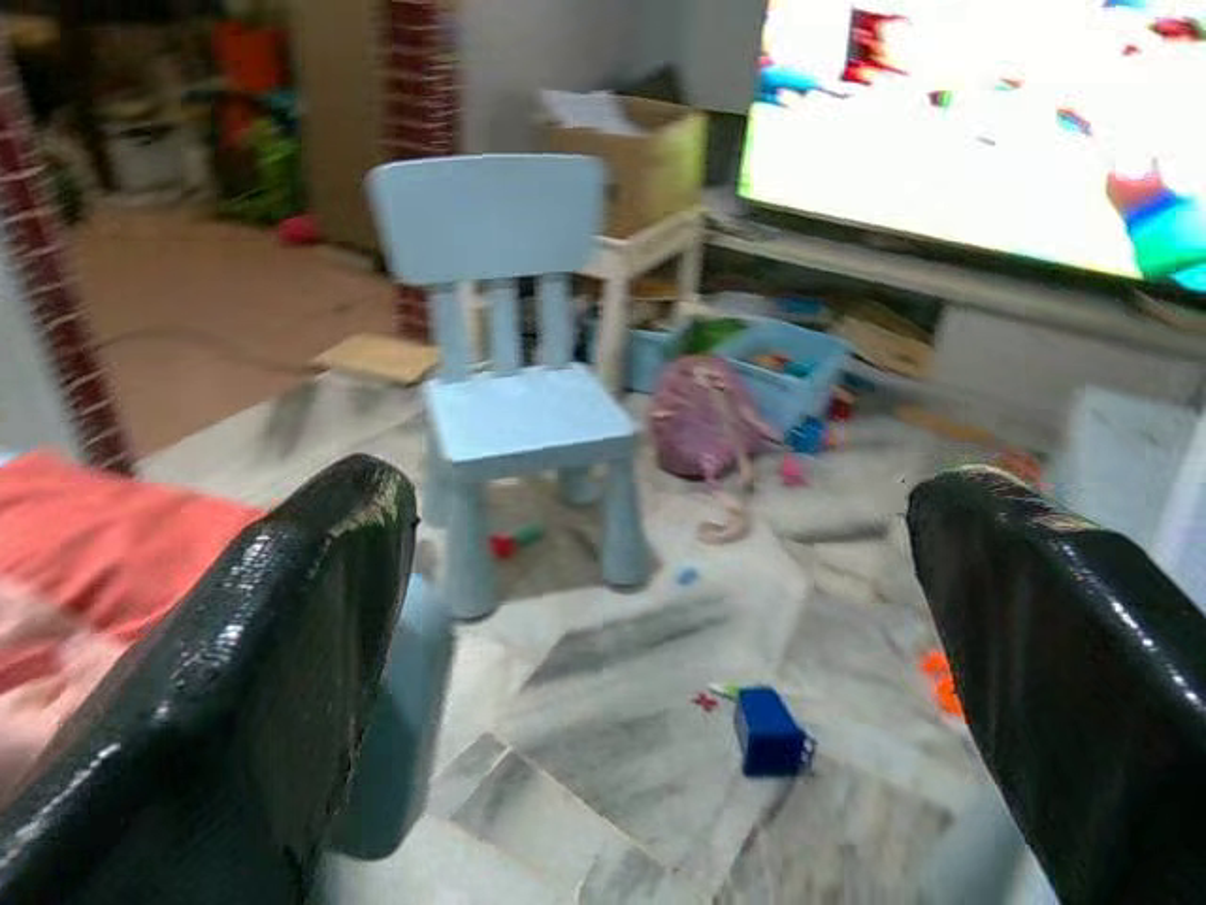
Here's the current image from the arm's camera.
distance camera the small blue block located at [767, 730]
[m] From where the picture was taken, the small blue block located at [767, 730] is about 1.007 m away.
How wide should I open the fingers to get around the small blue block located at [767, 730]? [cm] The estimated width of the small blue block located at [767, 730] is 8.6 cm.
